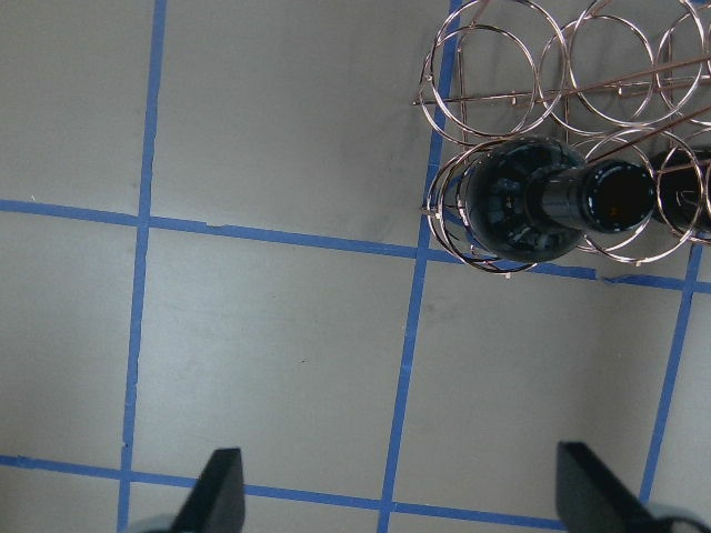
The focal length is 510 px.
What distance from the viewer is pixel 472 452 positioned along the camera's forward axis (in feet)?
1.548

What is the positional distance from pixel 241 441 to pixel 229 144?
10.52 inches

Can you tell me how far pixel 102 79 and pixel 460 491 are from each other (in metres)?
0.483

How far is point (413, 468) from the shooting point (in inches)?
18.67

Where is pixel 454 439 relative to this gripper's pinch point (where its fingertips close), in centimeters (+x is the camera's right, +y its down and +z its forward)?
(7.4, 10.1, 31.1)

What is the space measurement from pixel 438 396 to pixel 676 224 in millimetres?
240

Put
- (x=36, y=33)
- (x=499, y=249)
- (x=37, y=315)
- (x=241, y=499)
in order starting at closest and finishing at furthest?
(x=241, y=499), (x=499, y=249), (x=36, y=33), (x=37, y=315)

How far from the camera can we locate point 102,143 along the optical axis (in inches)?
17.26

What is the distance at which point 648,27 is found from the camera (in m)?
0.422

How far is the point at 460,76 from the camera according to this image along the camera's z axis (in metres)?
0.429

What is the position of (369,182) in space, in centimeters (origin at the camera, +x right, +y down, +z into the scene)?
(0.6, -6.9, 44.1)

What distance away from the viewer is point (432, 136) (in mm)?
436

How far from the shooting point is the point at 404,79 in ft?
1.410

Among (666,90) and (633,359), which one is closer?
(666,90)

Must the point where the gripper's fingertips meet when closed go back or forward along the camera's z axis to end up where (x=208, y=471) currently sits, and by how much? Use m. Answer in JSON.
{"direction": "back", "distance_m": 0.031}

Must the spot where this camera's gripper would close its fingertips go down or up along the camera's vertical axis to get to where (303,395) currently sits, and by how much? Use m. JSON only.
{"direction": "down", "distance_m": 0.061}

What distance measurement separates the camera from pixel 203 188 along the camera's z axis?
44.3cm

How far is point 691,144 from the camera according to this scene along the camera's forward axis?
1.421 ft

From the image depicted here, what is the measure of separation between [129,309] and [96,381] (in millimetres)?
76

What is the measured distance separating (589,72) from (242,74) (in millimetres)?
290

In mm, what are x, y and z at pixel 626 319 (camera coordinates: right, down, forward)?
(234, 50, 455)

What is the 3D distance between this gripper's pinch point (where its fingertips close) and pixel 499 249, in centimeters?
15.7

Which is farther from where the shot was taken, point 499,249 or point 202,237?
point 202,237

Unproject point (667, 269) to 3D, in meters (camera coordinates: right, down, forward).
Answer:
(0.267, 0.005, 0.449)

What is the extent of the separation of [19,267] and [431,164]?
14.70 inches

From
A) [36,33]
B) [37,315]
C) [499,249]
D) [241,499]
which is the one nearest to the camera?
[241,499]
